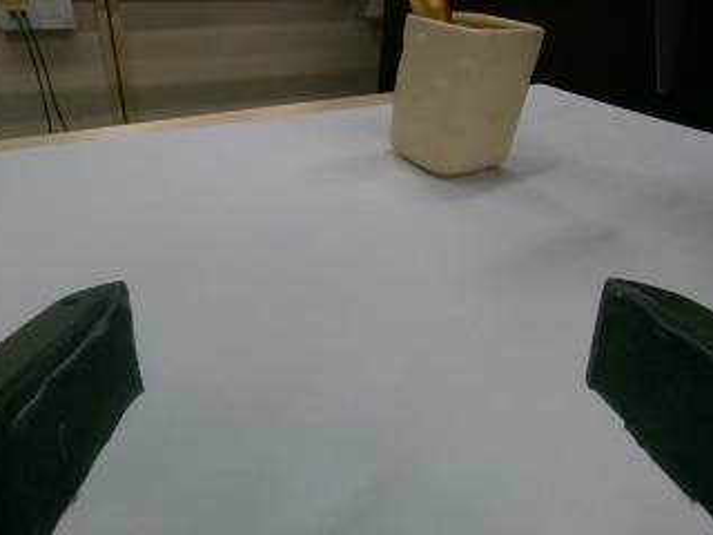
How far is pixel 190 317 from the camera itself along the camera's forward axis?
22.6 cm

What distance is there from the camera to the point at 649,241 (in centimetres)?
33.9

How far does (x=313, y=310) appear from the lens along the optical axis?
24.0 cm

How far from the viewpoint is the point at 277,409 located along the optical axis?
19.0 centimetres

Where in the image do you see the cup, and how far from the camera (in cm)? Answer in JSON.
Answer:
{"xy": [460, 94], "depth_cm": 35.1}

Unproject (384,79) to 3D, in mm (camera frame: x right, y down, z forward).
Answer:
(84, -595, 1541)

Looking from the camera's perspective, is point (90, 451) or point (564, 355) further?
point (564, 355)

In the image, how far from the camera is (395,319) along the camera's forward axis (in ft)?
0.795

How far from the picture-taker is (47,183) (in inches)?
12.60

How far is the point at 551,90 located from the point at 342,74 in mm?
1206

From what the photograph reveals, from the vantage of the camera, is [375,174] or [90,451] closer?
[90,451]

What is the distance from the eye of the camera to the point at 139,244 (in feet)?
0.893

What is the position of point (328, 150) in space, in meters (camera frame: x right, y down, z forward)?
(-0.025, -0.101, 0.418)

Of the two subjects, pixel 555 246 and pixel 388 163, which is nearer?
pixel 555 246

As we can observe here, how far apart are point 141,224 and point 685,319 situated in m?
0.282

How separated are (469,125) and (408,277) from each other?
15.1cm

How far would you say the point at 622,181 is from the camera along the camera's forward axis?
42.4 centimetres

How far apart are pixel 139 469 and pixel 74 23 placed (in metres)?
1.419
